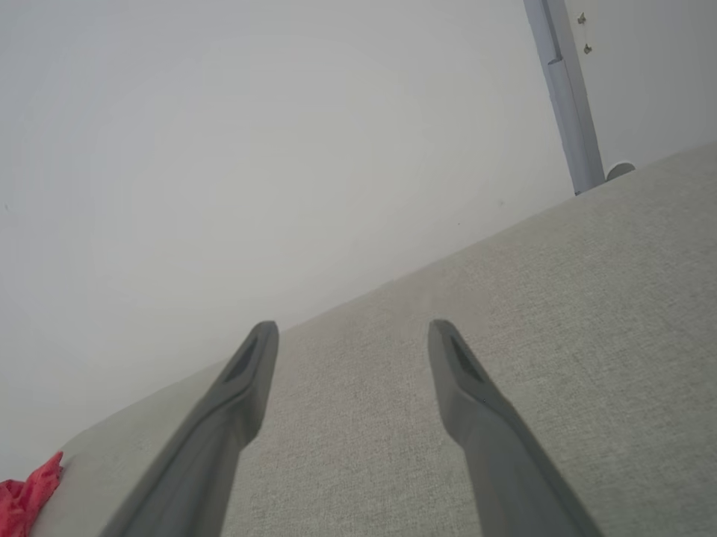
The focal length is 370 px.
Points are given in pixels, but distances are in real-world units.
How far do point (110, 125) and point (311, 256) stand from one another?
0.345 meters

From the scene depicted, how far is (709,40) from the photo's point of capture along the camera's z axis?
516 millimetres

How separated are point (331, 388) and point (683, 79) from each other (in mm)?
673

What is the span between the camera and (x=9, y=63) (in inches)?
17.84

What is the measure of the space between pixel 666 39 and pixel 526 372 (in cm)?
58.0

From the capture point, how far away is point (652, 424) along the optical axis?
0.615 ft

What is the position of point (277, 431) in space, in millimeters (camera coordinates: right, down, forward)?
(-71, 142, 318)

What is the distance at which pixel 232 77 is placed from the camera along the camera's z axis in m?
0.483

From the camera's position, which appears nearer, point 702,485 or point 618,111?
point 702,485

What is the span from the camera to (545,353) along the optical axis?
25.1 centimetres

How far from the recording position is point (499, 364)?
0.262 m

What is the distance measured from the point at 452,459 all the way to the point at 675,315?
0.527ft

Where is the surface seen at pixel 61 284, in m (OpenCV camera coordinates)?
(-0.513, 0.028, 0.609)

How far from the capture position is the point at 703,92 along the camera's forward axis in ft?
1.812

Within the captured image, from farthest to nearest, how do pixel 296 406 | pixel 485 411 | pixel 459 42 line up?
pixel 459 42
pixel 296 406
pixel 485 411

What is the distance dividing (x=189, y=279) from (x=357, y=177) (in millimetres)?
332

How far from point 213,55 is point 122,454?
0.520 m

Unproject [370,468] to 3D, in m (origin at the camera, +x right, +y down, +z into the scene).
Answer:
(0.007, 0.134, 0.247)

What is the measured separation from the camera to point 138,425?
47.9 centimetres

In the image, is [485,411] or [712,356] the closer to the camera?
[485,411]

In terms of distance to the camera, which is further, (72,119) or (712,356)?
(72,119)

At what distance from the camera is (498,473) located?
0.069 m

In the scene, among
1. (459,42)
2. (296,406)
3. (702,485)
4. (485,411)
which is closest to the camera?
(485,411)
